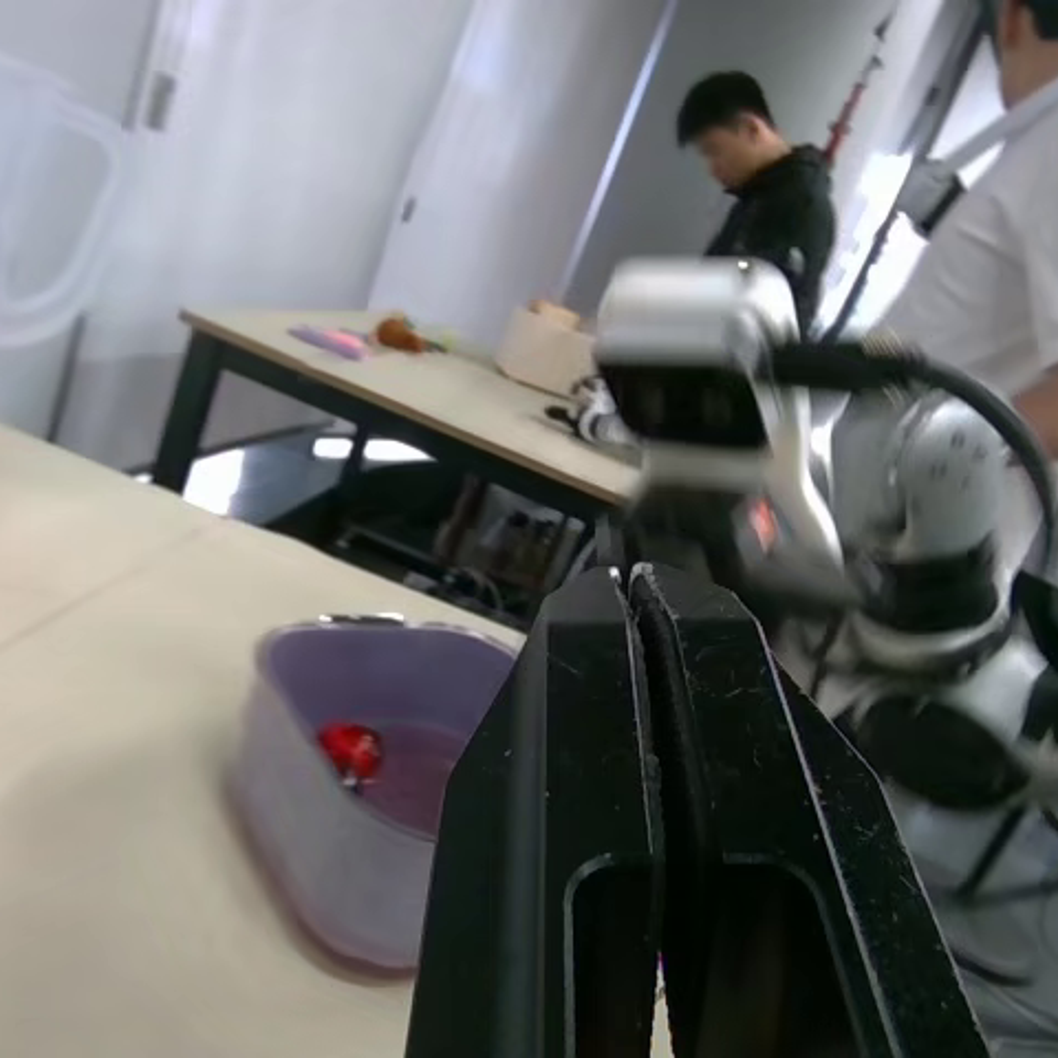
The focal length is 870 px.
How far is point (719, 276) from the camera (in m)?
0.220
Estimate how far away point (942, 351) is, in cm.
91.1
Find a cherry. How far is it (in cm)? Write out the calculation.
Location: (349, 750)
Opposite edges: (337, 724), (373, 777)
Size in the image = √((373 − 337)² + (777 − 724)²) = 64 px
Physical size ≈ 3.0 cm
Distance from the camera = focal length × physical size / size in the image = 870 × 3.0 / 64 = 40.8 cm
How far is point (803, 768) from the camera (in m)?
0.063
